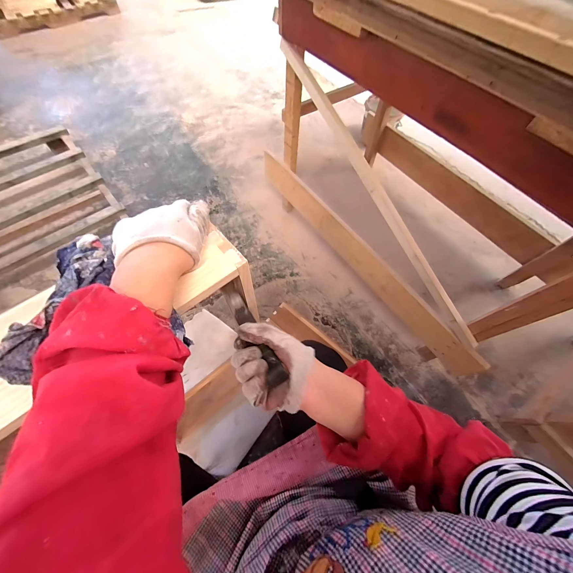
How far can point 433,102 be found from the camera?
472mm

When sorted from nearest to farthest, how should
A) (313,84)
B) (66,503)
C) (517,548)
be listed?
(66,503) < (517,548) < (313,84)

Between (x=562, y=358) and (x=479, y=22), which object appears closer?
(x=479, y=22)

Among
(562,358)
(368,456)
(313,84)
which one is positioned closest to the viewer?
(368,456)

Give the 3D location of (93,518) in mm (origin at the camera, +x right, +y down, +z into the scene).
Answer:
(-109, 131, 142)

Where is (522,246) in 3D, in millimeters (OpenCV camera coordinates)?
(985, -166, 1052)

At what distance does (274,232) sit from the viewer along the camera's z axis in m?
1.247

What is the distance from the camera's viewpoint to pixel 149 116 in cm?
171.2

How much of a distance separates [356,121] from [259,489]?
7.481 ft

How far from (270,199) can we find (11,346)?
1269 millimetres

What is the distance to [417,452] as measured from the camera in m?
0.285

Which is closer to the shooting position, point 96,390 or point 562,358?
point 96,390

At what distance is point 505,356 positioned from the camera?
996 mm

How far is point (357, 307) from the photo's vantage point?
41.56 inches

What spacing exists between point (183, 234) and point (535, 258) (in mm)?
1369

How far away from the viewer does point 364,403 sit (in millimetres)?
297

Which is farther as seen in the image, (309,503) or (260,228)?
(260,228)

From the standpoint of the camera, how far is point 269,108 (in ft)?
6.176

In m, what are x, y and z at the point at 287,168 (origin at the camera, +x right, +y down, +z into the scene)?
(0.003, -0.493, 1.056)

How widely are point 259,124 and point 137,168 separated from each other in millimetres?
876

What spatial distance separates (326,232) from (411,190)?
73.6 cm

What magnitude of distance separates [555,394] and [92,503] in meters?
1.348

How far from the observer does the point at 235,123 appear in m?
1.761
